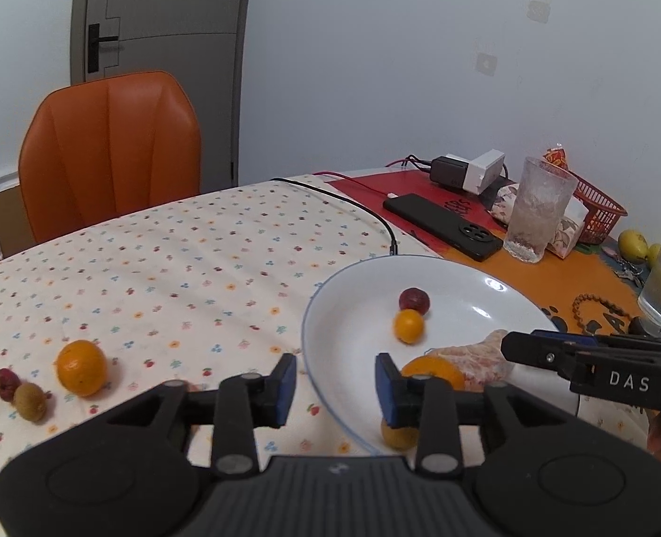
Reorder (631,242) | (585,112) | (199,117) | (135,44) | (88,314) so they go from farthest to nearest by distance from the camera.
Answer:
(199,117), (135,44), (585,112), (631,242), (88,314)

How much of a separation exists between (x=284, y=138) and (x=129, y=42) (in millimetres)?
928

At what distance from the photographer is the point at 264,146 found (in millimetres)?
1640

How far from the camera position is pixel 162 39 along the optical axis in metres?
1.273

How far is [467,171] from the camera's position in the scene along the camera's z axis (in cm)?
53.9

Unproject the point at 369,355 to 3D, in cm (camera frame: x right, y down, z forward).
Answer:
(2.9, 6.4, 25.3)

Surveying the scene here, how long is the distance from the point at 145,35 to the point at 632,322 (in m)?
1.930

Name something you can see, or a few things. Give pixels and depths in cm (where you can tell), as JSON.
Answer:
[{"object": "red basket", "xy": [596, 208], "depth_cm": 45.0}, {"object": "frosted glass", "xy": [537, 208]}, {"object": "white plate", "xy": [342, 308], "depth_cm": 26.3}, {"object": "charger", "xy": [467, 171], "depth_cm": 53.9}, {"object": "brown fruit", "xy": [29, 402]}, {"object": "dark red fruit", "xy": [413, 300], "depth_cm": 27.5}]

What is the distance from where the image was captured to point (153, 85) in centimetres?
71.8

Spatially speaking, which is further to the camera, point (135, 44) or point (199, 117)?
point (199, 117)

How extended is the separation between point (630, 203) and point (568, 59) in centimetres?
34.1

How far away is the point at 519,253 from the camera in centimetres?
41.4

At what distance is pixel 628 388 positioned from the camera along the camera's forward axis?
115mm

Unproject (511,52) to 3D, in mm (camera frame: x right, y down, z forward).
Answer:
(424, -518, 631)

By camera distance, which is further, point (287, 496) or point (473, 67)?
point (473, 67)

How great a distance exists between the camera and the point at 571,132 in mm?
593

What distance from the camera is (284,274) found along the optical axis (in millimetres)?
334

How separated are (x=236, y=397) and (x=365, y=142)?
1.130 m
